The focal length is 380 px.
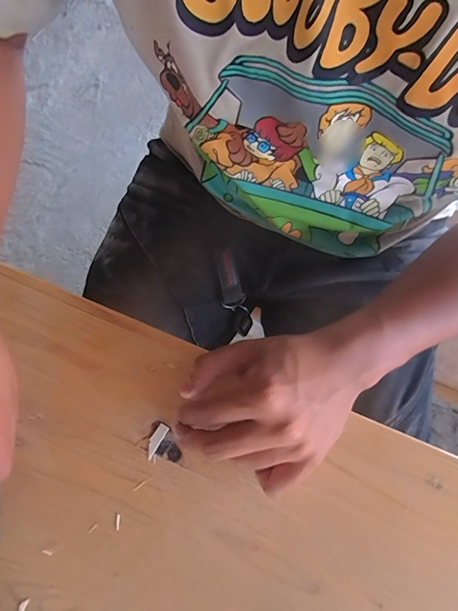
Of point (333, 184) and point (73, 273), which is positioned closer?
point (333, 184)

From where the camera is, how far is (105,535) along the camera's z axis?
0.29m

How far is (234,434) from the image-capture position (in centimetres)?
26.0

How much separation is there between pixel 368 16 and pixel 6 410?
1.062ft

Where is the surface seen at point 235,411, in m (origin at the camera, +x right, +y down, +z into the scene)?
(0.004, 0.071, 0.255)

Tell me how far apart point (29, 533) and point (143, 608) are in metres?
0.10

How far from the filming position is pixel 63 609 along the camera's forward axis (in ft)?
0.92

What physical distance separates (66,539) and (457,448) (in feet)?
3.40

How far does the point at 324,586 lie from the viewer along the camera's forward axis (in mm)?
286

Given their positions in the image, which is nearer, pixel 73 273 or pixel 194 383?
pixel 194 383

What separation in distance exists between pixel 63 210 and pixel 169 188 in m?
0.92

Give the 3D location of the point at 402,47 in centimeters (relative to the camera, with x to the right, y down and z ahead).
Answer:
(9.5, -14.1, 20.8)

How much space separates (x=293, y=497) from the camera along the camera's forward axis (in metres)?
0.31

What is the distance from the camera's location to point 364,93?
0.805ft

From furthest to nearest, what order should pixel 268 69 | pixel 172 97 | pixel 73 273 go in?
pixel 73 273 → pixel 172 97 → pixel 268 69

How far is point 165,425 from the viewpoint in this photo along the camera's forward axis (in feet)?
1.04

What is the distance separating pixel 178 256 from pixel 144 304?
67 mm

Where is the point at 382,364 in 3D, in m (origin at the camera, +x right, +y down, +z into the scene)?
(0.126, 0.048, 0.312)

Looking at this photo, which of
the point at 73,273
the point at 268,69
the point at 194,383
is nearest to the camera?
the point at 268,69

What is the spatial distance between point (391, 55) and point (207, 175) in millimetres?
216

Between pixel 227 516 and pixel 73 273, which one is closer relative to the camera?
pixel 227 516

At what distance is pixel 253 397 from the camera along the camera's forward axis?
0.821 ft

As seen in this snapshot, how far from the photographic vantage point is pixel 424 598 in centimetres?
27.9
